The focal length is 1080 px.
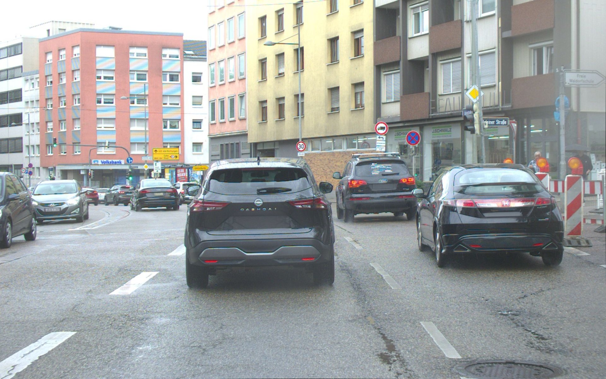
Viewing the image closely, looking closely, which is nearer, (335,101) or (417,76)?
(417,76)

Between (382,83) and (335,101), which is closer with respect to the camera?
(382,83)

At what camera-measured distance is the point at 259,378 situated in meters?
7.87

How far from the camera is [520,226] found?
14.4 m

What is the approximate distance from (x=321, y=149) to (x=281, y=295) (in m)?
52.2

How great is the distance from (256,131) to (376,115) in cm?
2006

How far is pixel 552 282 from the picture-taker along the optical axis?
13.8m

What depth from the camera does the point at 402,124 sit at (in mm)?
53305

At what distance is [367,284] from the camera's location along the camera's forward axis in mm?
13680

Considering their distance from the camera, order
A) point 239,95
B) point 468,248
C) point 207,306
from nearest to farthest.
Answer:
1. point 207,306
2. point 468,248
3. point 239,95

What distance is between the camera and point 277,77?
7034 cm

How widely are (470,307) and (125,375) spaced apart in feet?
15.7

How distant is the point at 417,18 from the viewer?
5211 centimetres

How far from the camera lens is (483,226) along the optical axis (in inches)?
566

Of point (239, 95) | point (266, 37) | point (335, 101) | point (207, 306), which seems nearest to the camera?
point (207, 306)

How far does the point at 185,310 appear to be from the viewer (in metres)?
11.7

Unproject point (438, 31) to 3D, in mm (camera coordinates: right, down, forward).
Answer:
(6447, -7158, 50560)

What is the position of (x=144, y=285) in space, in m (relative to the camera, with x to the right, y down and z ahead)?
(-2.06, 1.31, 14.26)

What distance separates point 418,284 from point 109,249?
28.1 ft

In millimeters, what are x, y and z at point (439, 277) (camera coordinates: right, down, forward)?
(1837, 1213, 14383)

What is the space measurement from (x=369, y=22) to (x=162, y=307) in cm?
4642

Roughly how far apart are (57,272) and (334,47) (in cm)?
4655
